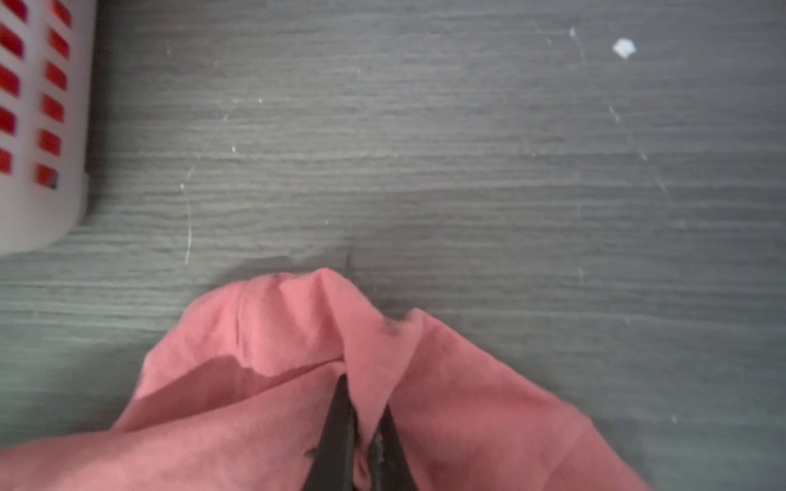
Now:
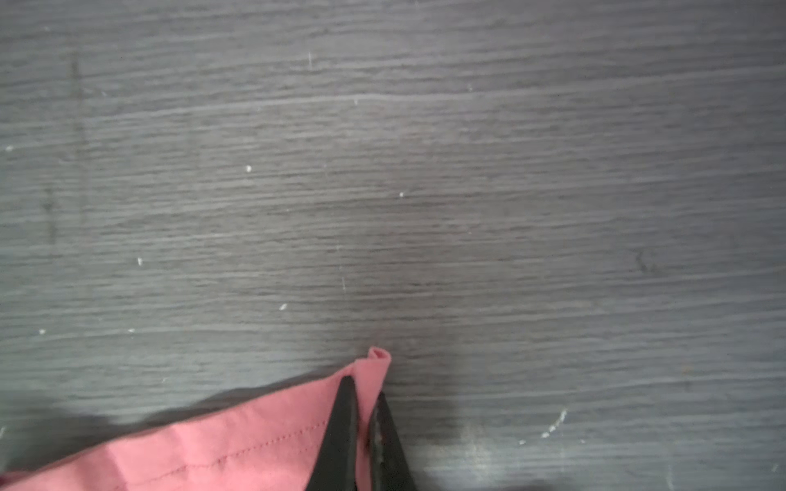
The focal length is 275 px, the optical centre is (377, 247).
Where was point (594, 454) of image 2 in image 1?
out of view
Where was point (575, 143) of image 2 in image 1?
out of view
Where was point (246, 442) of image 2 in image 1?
out of view
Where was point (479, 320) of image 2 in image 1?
out of view
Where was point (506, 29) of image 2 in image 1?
out of view
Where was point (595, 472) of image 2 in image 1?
out of view
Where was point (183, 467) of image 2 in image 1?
out of view
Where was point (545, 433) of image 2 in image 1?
out of view
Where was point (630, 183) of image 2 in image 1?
out of view
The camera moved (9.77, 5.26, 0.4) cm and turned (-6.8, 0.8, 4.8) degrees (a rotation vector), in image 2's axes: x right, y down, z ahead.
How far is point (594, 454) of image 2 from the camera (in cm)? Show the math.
In image 1: out of view, so can't triangulate
Estimated depth ≈ 9.4 cm
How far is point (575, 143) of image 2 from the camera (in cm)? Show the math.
In image 1: out of view, so can't triangulate
Estimated depth ≈ 9.2 cm
